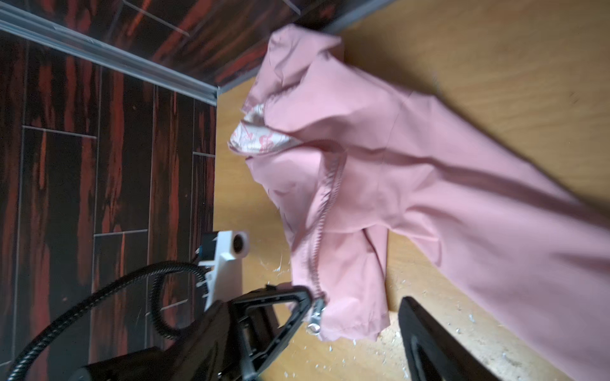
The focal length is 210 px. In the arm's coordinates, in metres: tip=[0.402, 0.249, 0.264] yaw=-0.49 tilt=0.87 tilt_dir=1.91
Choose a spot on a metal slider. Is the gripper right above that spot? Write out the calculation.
Metal slider: at (315, 316)
Spot straight below the gripper: (429, 241)
Gap right in the picture ~ -0.067 m
Gap up in the picture ~ -0.054 m
Picture right, in the arm's axes = (cos(yaw), sin(yaw)) = (cos(-0.49), sin(-0.49)) = (0.882, -0.471)
Picture up, in the arm's axes = (-sin(yaw), cos(yaw)) = (0.471, 0.882)
Move = gap right * picture right + gap up * picture up = -0.067 * (0.882, -0.471) + (-0.054) * (0.471, 0.882) = (-0.085, -0.016) m
Goal = tip + move = (0.402, 0.249) + (-0.085, -0.016) = (0.317, 0.233) m
Distance to move = sqrt((-0.085)**2 + (-0.016)**2) = 0.086 m
Lined up (within 0.02 m)? 0.086 >= 0.02, so no
